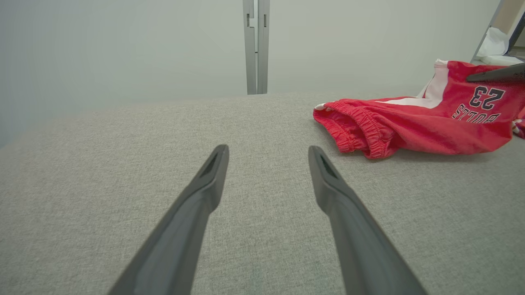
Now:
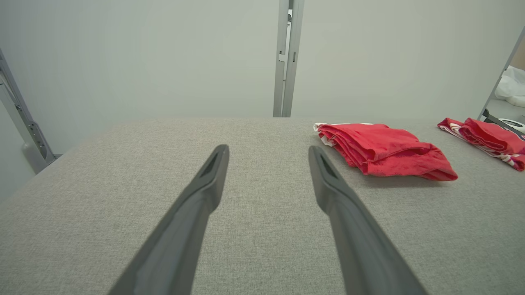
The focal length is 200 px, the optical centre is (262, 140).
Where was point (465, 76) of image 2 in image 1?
[450, 34]
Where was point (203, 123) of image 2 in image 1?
[154, 110]
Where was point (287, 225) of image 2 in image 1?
[260, 252]
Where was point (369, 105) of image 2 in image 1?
[351, 73]
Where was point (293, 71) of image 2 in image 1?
[265, 37]
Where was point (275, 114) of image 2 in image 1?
[249, 91]
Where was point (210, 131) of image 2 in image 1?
[161, 121]
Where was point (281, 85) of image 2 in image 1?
[253, 55]
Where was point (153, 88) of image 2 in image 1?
[99, 70]
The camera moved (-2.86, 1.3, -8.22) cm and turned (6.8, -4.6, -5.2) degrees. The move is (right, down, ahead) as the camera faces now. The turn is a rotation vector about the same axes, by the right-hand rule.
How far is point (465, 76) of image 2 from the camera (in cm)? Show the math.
Match in image 1: (450, 34)
Lens distortion: too large to triangulate
Depth ≈ 83.1 cm
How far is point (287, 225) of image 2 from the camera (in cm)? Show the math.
Match in image 1: (260, 252)
Lens distortion: small
Without the rotation = (260, 252) rotated by (-6.8, 4.6, 5.2) degrees = (264, 286)
Disparity in y = 286 - 225 = 61 px
Pixels from centre = 286 - 140 = 146 px
Depth = (focal length × move down - pixels from centre × move ahead) / disparity = (200 × 1.3 - 146 × (-8.22)) / 61 = (260 - (-1200.12)) / 61 = 1460.12 / 61 = 23.9 cm
